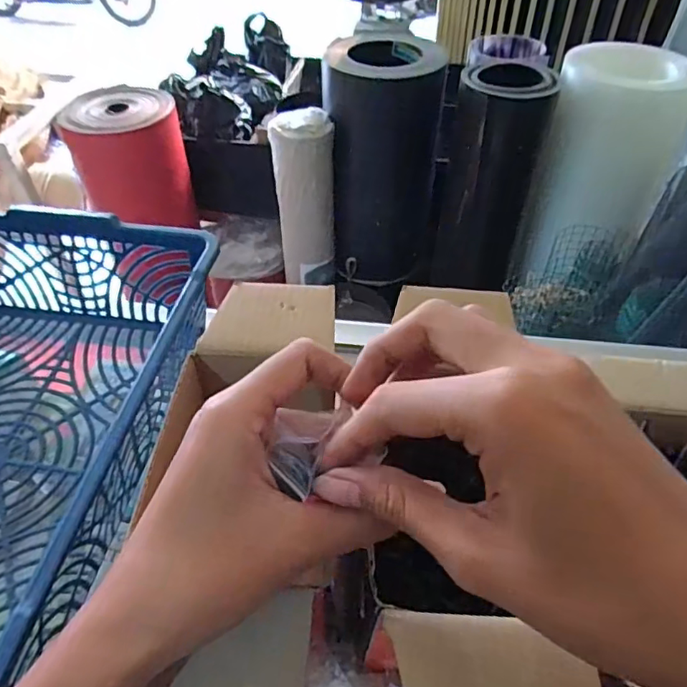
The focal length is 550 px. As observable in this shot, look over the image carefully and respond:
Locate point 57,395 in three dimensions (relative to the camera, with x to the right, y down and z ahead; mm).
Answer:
(-195, 35, 379)

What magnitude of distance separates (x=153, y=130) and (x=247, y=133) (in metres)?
0.321

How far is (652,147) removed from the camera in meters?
1.024

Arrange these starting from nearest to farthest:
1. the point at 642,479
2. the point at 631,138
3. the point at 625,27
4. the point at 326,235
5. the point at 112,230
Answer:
the point at 642,479, the point at 112,230, the point at 631,138, the point at 326,235, the point at 625,27

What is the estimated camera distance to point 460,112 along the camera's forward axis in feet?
3.374

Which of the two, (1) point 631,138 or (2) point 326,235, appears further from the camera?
(2) point 326,235

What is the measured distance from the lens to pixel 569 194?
1.114 meters

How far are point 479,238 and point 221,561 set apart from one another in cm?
105.2

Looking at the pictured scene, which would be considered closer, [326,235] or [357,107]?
[357,107]

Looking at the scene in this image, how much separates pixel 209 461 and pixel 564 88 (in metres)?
1.125

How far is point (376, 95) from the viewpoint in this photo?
106.3 centimetres

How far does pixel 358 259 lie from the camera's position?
4.128 feet

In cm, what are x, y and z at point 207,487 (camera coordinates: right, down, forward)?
(-4.3, 4.6, 17.7)

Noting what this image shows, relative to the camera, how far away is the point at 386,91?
41.65 inches

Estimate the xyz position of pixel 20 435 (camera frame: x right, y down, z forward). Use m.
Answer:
(-0.206, 0.059, 0.354)

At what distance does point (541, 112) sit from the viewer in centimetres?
99.7

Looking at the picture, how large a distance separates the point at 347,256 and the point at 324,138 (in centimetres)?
28.4

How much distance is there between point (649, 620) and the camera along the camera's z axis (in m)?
0.119

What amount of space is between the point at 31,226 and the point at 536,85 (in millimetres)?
886

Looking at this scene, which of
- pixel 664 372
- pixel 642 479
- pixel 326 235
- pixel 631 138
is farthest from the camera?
pixel 326 235

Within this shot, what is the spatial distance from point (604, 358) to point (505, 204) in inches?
34.47

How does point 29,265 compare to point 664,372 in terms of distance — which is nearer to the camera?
point 664,372

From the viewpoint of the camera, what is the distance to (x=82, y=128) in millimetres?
1219
